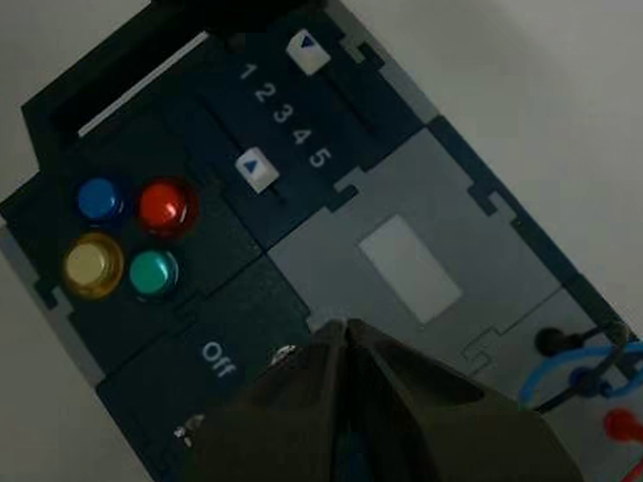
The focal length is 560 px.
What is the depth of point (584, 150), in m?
0.346
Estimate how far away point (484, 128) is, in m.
0.354
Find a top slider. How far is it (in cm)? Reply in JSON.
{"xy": [307, 50], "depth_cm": 28.1}
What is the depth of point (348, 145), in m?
0.275
